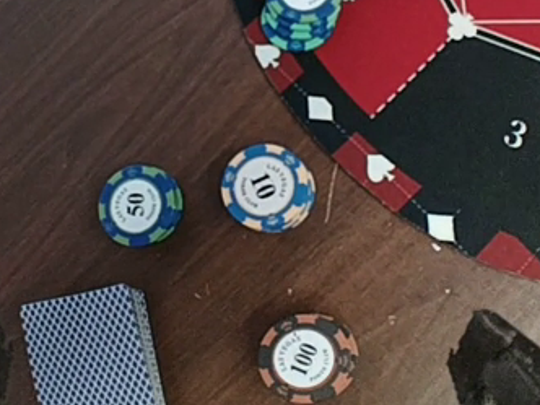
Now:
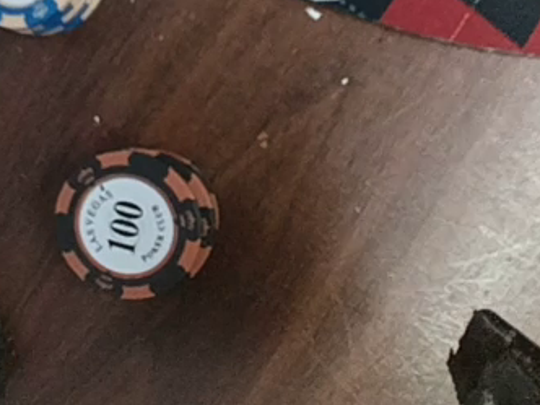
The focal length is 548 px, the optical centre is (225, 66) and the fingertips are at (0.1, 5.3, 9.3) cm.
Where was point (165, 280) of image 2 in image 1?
[320, 394]
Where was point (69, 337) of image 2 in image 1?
out of view
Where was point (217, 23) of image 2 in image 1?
[376, 244]
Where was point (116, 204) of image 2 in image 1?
[301, 344]
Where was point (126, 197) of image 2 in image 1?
[308, 341]
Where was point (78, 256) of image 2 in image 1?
[269, 372]
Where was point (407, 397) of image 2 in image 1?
out of view
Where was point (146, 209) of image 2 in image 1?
[319, 351]
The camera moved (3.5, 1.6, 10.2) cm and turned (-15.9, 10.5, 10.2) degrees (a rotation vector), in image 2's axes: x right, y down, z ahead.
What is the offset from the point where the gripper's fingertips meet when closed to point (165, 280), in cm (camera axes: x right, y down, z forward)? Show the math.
Same point in image 1: (320, 394)
Lens distortion: too large to triangulate
Depth ≈ 13.4 cm
Right of the camera ≈ -1.6 cm
Down from the camera ≈ 5.5 cm
From the fingertips = (right, down, depth) - fingertips = (-1.6, 5.5, 13.4) - (0.1, 5.3, 9.3) = (-1.7, 0.2, 4.1) cm
Would closing now pinch that exact spot? no
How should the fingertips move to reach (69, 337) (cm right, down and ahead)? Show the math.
Same point in image 1: out of view, so can't triangulate
Depth ≈ 15.5 cm
Right of the camera ≈ -5.0 cm
Down from the camera ≈ 8.6 cm
From the fingertips = (right, down, depth) - fingertips = (-5.0, 8.6, 15.5) - (0.1, 5.3, 9.3) = (-5.1, 3.3, 6.2) cm
Would closing now pinch that exact spot? no
